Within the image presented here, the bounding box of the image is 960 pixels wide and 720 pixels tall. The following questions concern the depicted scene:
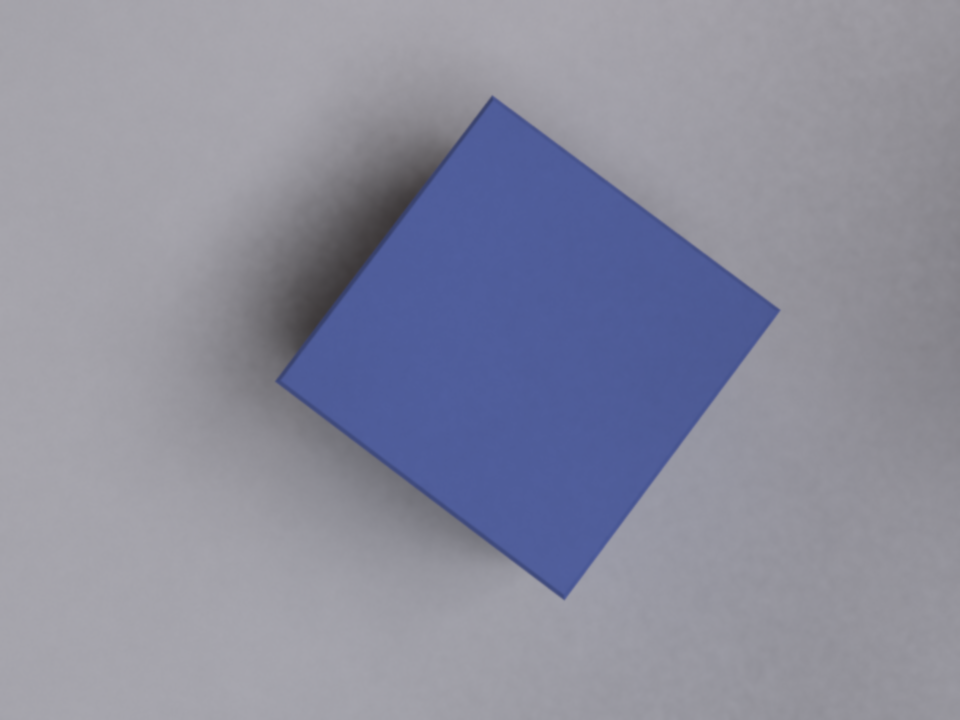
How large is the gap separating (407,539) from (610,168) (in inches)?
3.31

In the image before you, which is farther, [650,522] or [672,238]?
[650,522]

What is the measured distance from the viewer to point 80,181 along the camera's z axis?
27.5 cm

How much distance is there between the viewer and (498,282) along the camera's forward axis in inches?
8.52

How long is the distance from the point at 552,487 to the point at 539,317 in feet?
0.09

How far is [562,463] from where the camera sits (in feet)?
0.71

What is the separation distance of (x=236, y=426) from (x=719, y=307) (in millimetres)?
105

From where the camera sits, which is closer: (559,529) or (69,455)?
(559,529)

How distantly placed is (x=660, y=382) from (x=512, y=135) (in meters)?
0.04

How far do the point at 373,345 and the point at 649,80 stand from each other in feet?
0.31

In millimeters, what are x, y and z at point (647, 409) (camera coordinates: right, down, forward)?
(26, 8, 216)

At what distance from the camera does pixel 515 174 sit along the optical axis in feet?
0.71

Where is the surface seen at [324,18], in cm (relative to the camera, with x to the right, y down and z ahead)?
(-3.1, -6.9, 27.6)

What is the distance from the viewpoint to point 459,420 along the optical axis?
216 mm

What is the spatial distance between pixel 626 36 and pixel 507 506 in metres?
0.11

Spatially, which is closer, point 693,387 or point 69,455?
point 693,387

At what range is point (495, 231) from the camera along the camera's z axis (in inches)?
8.54

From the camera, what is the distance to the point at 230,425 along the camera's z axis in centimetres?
27.3

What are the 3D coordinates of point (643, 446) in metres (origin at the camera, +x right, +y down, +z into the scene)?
(0.026, 0.014, 0.215)

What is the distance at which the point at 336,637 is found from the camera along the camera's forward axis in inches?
10.66

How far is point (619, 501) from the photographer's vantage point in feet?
0.70
